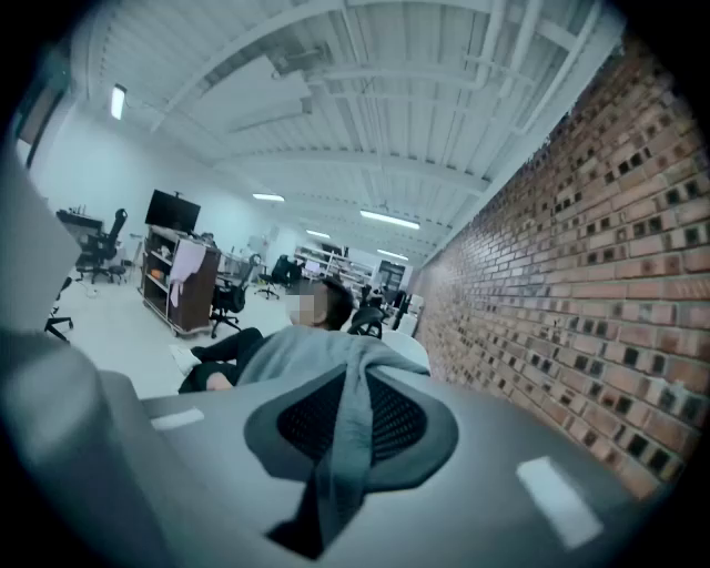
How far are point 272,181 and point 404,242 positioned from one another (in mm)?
3514

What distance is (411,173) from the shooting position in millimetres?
1834

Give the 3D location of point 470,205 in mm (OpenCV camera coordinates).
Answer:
(1759, -1176, 2118)

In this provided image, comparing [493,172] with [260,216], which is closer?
[493,172]

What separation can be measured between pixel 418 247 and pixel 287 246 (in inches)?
141.34

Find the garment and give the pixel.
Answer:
(298, 348)

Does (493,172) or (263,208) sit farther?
(263,208)

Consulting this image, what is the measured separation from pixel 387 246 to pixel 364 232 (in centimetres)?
70.4

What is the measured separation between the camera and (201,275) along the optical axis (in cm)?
134.4

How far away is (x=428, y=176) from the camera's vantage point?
175.4 cm

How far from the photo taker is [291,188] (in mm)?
3498

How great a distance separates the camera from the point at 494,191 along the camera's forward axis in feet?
4.105

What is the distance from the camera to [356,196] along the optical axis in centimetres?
325.0

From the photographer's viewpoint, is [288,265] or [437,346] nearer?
[437,346]

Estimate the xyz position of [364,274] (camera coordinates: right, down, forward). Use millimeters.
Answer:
(241, -224, 4512)

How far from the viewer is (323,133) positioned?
1743 millimetres

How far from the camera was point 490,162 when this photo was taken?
4.157 ft

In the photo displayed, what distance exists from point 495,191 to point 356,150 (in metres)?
1.791
